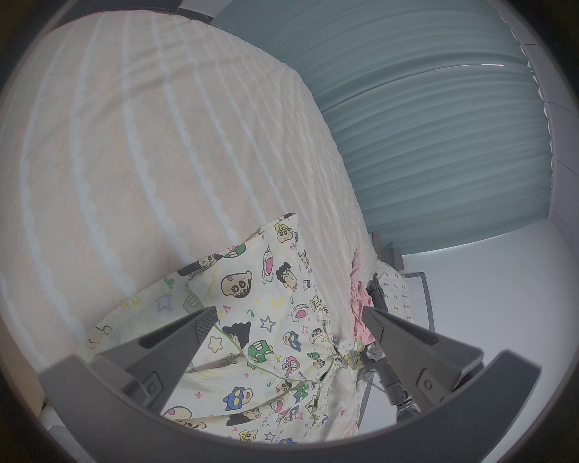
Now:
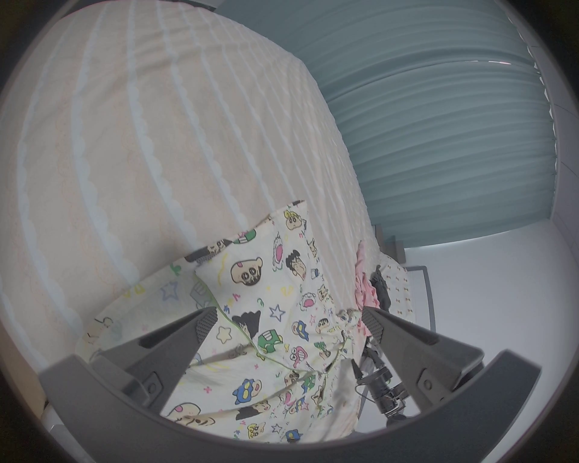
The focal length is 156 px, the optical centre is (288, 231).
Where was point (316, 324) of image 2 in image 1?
[309, 334]
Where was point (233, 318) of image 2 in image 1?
[224, 329]
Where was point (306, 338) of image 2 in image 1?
[298, 349]
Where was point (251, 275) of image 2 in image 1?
[240, 288]
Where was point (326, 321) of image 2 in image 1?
[319, 331]
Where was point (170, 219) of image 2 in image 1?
[163, 236]
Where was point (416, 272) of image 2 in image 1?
[414, 278]
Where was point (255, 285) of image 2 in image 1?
[245, 297]
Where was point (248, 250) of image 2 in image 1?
[238, 264]
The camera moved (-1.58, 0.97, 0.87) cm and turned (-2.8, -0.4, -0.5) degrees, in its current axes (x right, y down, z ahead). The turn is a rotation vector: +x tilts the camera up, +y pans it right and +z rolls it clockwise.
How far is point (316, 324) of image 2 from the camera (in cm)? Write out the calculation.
Same point in image 1: (309, 334)
Lens distortion: too large to triangulate
Depth by eye ≈ 32.9 cm
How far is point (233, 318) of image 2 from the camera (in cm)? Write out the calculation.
Same point in image 1: (224, 329)
Lens distortion: too large to triangulate
Depth by eye ≈ 17.6 cm
